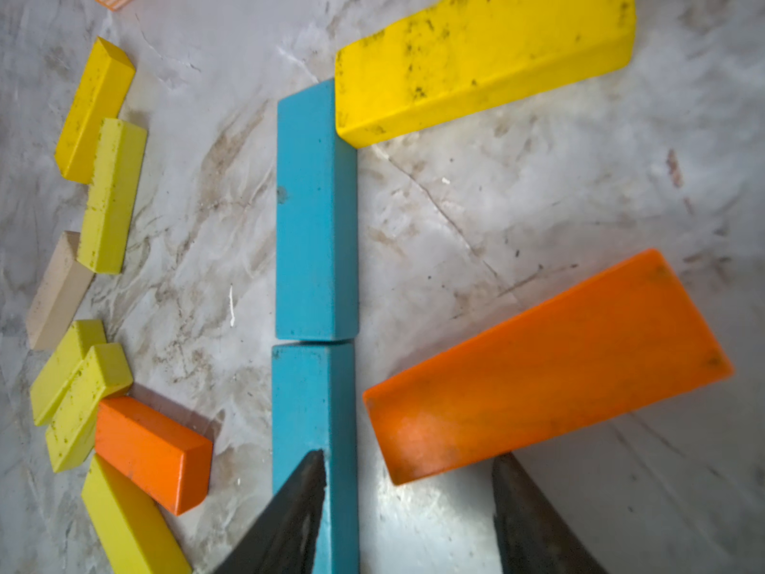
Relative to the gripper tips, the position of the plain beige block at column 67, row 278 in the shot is higher.
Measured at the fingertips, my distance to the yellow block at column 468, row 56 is 4.5 inches.
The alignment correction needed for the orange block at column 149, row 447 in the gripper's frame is 5.1 inches left and 2.0 inches down.
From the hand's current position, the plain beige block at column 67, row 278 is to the left.
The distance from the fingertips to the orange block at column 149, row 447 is 5.8 inches.
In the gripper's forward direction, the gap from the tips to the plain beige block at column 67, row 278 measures 5.3 inches.
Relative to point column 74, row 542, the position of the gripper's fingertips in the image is higher.
